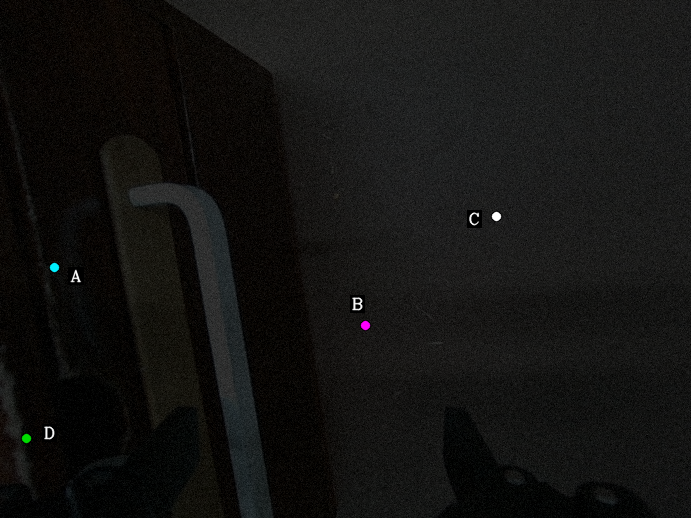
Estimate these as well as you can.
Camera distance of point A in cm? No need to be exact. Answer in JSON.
{"estimate_cm": 13}
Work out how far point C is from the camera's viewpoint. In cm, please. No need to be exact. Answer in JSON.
{"estimate_cm": 27}
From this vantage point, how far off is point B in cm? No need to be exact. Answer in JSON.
{"estimate_cm": 31}
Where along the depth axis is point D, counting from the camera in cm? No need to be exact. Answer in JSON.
{"estimate_cm": 12}
